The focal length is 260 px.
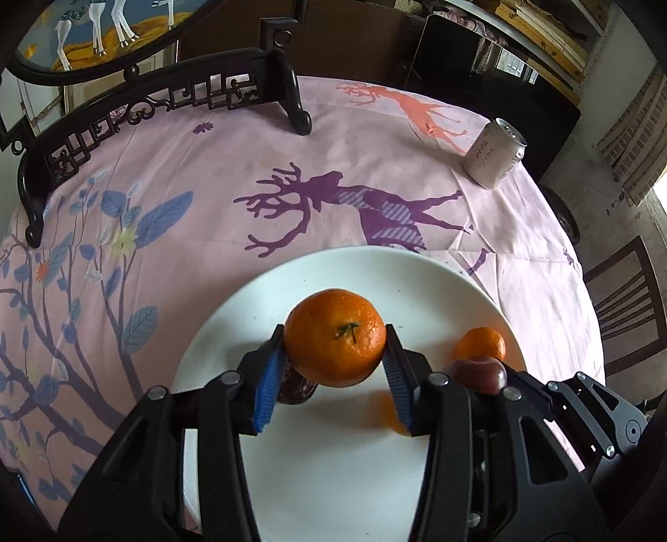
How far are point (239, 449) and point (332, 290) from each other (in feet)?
0.240

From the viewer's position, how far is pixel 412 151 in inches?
11.52

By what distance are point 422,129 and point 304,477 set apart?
42.8cm

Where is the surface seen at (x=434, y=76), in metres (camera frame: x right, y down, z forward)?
(0.866, -1.607, 1.633)

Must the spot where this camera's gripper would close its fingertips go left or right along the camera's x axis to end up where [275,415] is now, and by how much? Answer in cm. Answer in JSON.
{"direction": "left", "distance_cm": 3.5}

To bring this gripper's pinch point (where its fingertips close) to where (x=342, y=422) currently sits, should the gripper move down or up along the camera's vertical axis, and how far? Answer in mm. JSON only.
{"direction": "down", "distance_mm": 65}

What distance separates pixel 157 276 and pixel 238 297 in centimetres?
8.6

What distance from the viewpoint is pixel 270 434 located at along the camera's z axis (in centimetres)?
12.9

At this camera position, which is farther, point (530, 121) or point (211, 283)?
point (530, 121)

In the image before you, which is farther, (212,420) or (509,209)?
(509,209)

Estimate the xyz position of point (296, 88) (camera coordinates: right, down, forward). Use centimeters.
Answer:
(-4.3, -20.5, 24.5)

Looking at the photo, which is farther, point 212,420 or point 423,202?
point 423,202

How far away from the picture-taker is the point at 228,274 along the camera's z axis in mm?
174

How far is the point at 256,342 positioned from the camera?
14.7cm

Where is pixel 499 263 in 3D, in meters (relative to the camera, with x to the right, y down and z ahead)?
(0.172, -0.001, 0.227)

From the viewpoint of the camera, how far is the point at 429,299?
18.0 centimetres

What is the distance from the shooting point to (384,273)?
174 mm

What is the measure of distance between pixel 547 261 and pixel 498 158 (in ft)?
0.492

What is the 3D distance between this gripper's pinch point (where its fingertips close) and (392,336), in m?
0.036

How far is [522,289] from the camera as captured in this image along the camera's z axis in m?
0.222

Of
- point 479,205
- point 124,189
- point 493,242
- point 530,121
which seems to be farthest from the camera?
point 530,121

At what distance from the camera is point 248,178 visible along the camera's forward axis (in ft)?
0.724

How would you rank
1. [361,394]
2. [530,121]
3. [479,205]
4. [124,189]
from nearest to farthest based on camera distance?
[361,394] < [124,189] < [479,205] < [530,121]

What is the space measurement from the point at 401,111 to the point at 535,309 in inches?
13.42

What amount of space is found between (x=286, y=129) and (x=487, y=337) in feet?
0.960

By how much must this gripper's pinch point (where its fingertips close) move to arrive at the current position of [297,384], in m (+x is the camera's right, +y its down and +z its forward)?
(-0.020, 0.032, 0.000)

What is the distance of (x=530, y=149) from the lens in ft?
2.926
